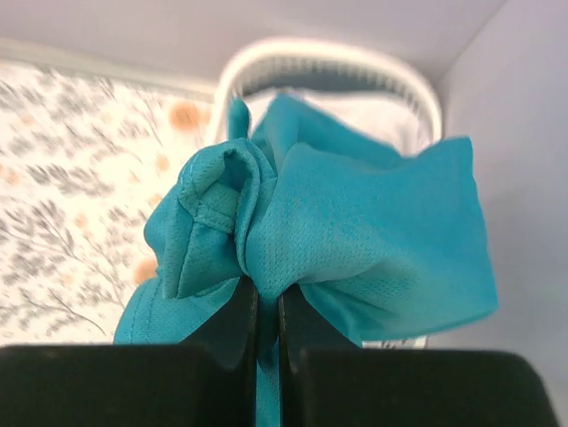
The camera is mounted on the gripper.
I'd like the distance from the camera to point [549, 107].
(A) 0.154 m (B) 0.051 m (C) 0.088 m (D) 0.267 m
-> D
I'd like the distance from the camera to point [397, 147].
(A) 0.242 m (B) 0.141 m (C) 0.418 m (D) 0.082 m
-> C
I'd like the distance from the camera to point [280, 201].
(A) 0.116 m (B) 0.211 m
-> A
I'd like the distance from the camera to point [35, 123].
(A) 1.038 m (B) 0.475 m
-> B
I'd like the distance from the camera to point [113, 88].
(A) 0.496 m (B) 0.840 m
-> A
